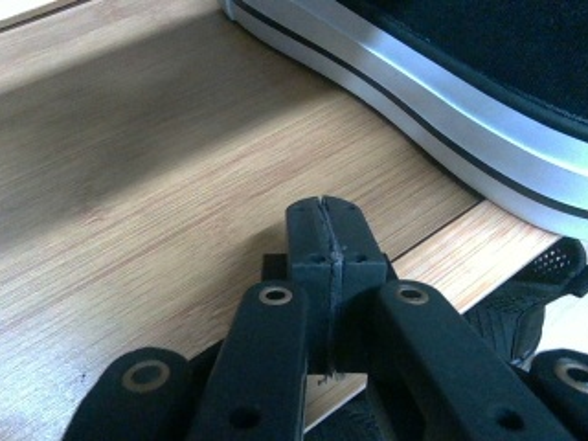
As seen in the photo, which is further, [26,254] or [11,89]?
[11,89]

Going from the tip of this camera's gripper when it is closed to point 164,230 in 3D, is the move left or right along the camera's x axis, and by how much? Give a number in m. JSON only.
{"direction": "left", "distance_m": 0.045}

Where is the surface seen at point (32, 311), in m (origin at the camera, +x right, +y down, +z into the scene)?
(-0.071, 0.025, 0.105)

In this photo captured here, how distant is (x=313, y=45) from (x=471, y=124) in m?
0.07

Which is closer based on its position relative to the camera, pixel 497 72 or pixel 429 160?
pixel 497 72

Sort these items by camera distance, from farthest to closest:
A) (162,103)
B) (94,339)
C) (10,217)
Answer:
(162,103) → (10,217) → (94,339)

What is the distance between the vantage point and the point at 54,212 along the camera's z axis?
0.402 ft

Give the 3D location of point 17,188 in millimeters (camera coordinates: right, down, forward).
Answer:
(-91, -11, 128)

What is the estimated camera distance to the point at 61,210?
12.3cm

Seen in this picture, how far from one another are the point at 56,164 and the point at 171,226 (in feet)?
0.17

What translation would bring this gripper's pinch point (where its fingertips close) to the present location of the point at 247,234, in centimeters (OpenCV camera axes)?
(-2.0, -0.3, 0.4)

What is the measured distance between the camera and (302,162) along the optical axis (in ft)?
0.43

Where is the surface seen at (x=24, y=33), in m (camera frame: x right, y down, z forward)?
(-0.120, -0.083, 0.173)

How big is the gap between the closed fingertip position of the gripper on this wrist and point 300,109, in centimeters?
5.8

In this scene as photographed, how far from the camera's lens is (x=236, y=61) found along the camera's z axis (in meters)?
0.16

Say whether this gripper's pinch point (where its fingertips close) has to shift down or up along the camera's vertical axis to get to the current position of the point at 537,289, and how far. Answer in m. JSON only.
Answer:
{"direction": "down", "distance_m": 0.021}

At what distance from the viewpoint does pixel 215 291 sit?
10.8 cm

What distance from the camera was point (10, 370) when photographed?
0.10 metres

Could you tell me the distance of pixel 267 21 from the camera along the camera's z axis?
15.8 cm

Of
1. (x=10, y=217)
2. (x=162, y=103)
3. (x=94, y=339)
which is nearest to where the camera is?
(x=94, y=339)

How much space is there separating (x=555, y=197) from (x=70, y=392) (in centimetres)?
13.6

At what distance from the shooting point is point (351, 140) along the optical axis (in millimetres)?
137

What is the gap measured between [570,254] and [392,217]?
9.7 cm

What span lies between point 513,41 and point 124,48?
5.73 inches

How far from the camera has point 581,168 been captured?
0.10 metres

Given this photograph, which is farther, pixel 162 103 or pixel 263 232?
pixel 162 103

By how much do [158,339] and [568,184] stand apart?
0.12 metres
